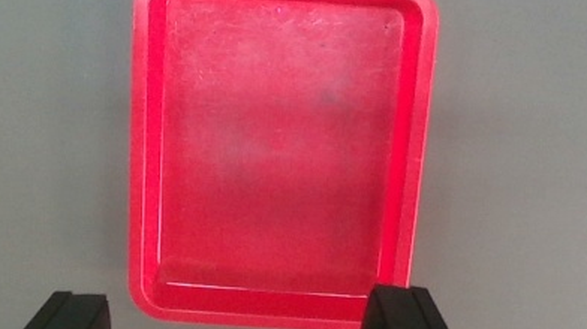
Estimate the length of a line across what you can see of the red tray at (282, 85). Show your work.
True size ≈ 26.2 cm
Opposite edges: (132, 140), (421, 159)
Size in the image = √((421 − 132)² + (159 − 140)²) = 290 px
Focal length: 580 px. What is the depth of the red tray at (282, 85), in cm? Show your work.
Distance from the camera = focal length × true size ÷ size in the image = 580 × 26.2 ÷ 290 = 52.4 cm
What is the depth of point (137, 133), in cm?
52.4
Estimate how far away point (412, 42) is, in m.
0.52
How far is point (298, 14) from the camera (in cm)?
52.6
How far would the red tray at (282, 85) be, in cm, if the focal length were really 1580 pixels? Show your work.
Distance from the camera = focal length × true size ÷ size in the image = 1580 × 26.2 ÷ 290 = 142.7 cm
